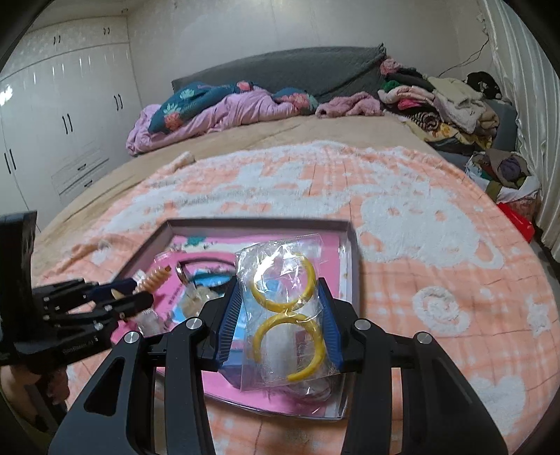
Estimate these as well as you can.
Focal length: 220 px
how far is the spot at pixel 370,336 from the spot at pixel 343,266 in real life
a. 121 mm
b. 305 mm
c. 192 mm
c
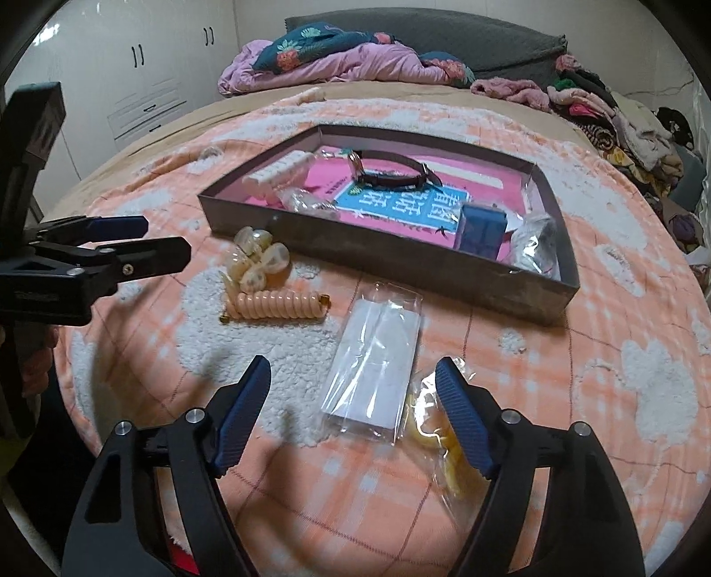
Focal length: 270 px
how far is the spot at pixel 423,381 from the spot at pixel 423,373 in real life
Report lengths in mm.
5 mm
